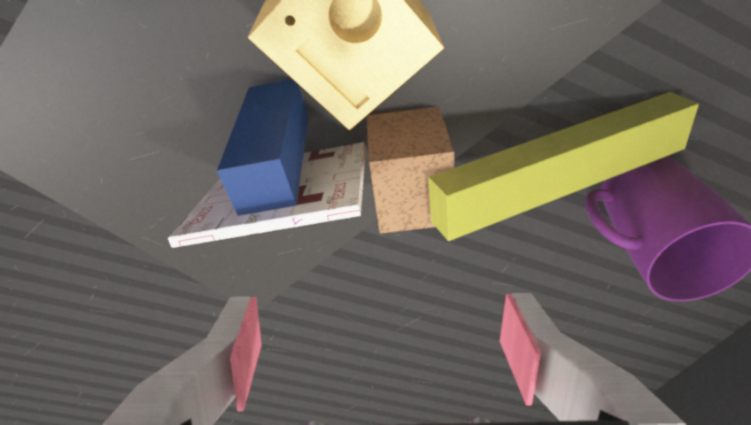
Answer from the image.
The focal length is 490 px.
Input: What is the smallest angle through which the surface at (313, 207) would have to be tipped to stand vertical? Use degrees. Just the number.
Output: 14
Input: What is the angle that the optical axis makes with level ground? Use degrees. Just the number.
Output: 52
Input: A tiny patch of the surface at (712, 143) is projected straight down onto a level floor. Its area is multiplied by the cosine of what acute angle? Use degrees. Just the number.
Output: 0
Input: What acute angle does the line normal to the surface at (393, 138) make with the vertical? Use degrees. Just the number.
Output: 90
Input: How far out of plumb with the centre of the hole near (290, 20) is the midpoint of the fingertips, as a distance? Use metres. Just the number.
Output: 0.06
